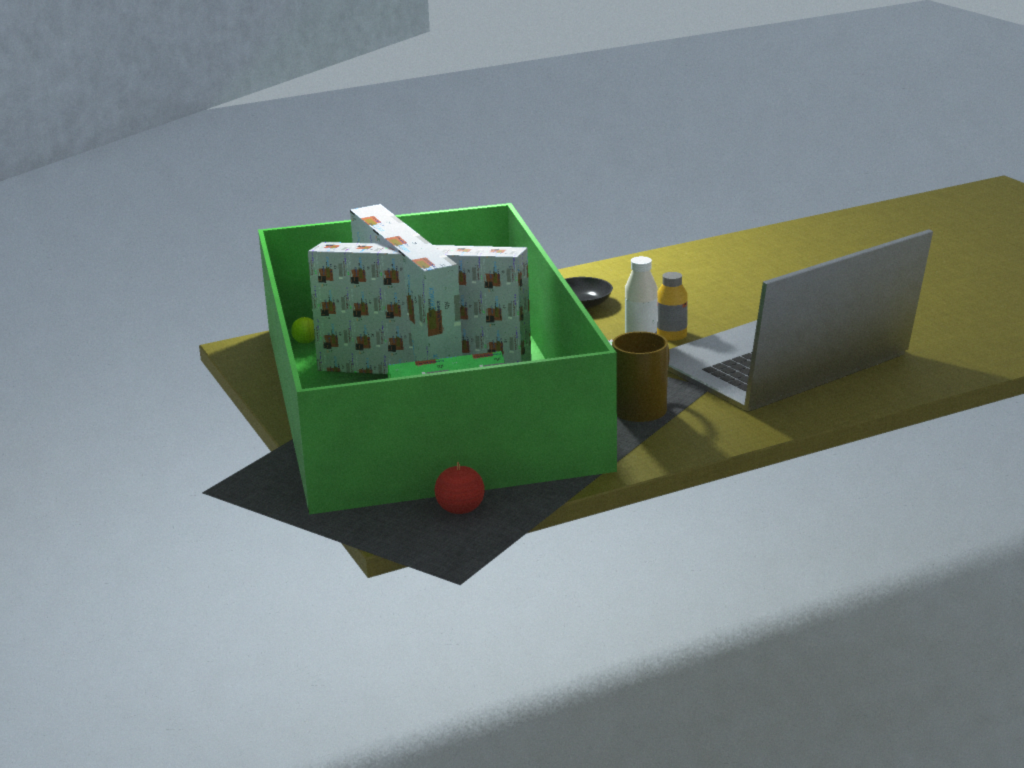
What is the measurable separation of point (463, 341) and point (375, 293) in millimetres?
145

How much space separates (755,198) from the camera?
5214 millimetres

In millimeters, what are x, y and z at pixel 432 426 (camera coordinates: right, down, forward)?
(-99, 53, 1953)

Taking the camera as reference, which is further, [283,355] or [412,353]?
[412,353]

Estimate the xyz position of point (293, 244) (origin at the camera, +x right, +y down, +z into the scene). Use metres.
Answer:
(-0.339, -0.216, 2.438)

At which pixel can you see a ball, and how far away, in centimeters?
(303, 330), 241.3 centimeters

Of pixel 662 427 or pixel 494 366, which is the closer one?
pixel 494 366

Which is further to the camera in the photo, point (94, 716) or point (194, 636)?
point (194, 636)

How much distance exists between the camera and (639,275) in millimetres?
2326

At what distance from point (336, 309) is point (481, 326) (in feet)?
0.720

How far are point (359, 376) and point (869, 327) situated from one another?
0.745m

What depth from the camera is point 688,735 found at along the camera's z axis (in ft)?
8.837

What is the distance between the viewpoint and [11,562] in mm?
3278

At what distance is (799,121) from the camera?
6.006 m

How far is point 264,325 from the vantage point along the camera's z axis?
4.376m

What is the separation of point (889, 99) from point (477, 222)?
4.154 meters

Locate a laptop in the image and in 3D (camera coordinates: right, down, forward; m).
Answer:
(814,327), at (0.419, -0.078, 2.178)

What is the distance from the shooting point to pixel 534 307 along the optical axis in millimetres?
2387

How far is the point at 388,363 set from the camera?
228.8 cm
